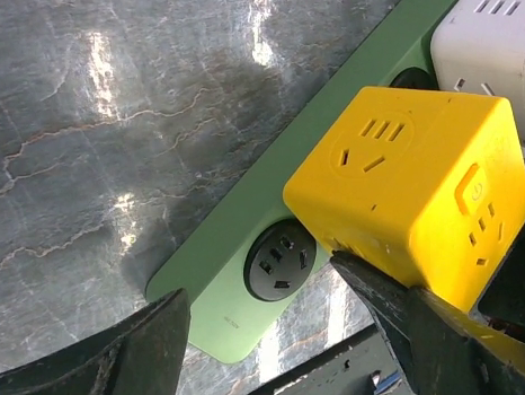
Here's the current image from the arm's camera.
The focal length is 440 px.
[request] which way does the green power strip at [230, 321] need to move to get to the yellow charger at [412, 185]? left or right?
[reply] right
[request] In the image, does the green power strip at [230, 321] appear up or down from the yellow charger at [412, 185]?
[reply] down
